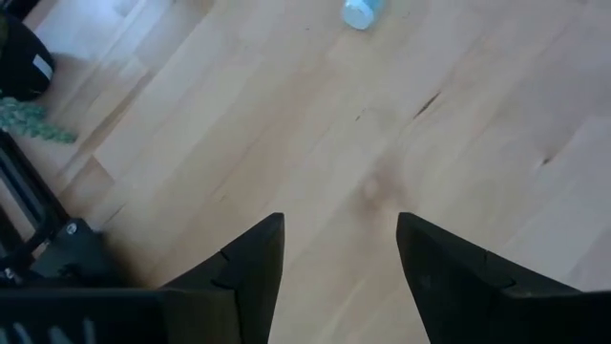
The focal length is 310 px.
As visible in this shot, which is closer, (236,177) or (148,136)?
(236,177)

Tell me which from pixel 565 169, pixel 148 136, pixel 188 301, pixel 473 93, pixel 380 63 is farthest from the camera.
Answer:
pixel 148 136

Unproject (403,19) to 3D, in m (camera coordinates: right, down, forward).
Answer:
(0.081, -0.132, 0.260)

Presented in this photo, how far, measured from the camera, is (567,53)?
22.0cm

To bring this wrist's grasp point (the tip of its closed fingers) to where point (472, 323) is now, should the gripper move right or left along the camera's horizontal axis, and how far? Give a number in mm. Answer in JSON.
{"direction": "right", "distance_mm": 22}

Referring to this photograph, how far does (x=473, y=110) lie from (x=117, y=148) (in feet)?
1.079

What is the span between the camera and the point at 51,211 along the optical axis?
0.980 ft

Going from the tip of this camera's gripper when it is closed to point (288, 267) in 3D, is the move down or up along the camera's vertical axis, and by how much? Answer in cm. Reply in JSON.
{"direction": "down", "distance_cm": 5.2}

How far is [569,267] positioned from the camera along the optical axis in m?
0.194

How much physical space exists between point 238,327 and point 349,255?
178 millimetres

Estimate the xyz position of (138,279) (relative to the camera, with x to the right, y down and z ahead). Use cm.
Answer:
(-15.1, 9.3, 27.4)

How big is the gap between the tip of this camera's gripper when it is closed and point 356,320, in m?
0.141

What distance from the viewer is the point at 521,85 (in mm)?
224

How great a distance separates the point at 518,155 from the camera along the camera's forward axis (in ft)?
0.704

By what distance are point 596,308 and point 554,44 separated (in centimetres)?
26.3

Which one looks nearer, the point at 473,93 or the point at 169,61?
the point at 473,93

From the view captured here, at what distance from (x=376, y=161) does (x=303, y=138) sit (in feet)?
0.212

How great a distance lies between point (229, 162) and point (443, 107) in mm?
182

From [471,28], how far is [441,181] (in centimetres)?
12.6

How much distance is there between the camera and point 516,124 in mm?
219

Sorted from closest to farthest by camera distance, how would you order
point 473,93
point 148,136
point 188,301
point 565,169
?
point 188,301 < point 565,169 < point 473,93 < point 148,136

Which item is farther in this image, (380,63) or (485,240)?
(380,63)

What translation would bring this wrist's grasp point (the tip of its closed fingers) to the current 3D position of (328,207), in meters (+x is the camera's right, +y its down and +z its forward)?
(0.006, 0.006, 0.133)

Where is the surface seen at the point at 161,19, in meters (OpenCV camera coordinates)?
(-0.161, -0.171, 0.336)

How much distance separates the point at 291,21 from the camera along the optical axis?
289 mm

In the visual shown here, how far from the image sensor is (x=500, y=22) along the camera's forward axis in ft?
0.780

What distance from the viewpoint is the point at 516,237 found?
8.05 inches
